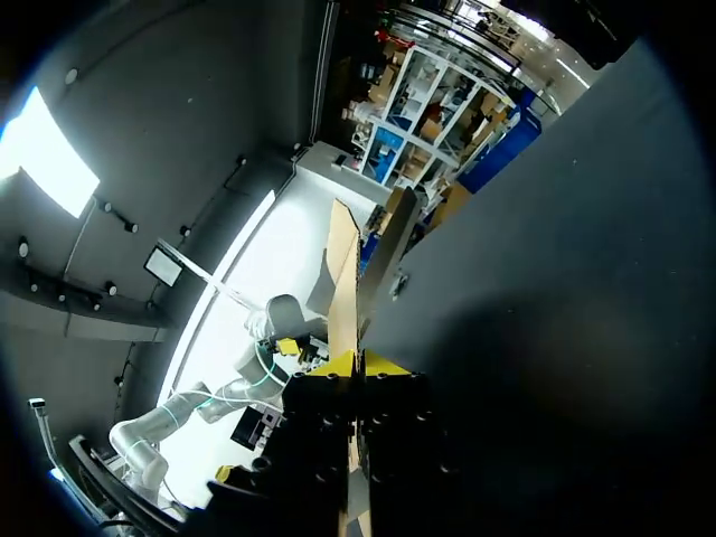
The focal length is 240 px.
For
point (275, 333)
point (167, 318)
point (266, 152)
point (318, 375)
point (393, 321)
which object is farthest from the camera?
point (266, 152)

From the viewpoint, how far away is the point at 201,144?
2.27m

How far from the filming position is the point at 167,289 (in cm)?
276.3

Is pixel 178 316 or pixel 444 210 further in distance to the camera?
pixel 178 316

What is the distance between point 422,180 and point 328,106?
2.12 m

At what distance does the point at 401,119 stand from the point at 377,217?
155.5cm

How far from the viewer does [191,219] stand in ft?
9.57

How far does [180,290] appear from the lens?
2.82m

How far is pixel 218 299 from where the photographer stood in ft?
9.98

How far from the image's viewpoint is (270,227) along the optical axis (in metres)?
3.52

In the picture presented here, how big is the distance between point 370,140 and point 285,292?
246.3 cm

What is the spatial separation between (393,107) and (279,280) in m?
2.83

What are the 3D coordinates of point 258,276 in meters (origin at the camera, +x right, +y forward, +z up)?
(-1.502, 3.283, -0.121)

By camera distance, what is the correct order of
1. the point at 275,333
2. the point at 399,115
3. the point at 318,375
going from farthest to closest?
the point at 399,115 > the point at 275,333 > the point at 318,375

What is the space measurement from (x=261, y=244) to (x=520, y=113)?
12.163 ft

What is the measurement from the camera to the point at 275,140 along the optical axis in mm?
3576

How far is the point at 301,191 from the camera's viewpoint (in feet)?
12.46

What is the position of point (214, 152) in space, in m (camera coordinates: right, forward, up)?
(-2.084, 2.598, 1.658)

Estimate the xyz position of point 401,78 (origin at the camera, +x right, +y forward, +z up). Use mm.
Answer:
(422, 1816, 1952)

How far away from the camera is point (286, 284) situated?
3.34 metres

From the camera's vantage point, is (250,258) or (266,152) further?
(266,152)

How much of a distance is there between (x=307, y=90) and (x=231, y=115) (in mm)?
1187

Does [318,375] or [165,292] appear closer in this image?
[318,375]
